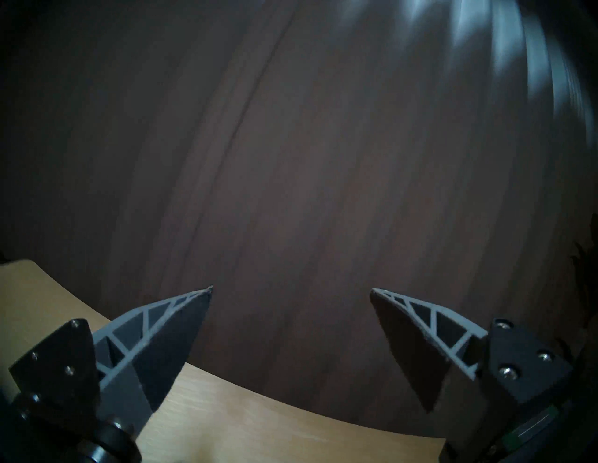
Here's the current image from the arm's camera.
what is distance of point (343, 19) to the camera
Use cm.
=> 74.8
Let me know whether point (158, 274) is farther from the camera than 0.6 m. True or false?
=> True
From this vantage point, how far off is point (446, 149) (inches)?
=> 30.7
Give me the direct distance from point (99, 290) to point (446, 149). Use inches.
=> 59.4
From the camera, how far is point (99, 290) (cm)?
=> 84.7
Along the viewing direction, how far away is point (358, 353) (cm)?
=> 85.0
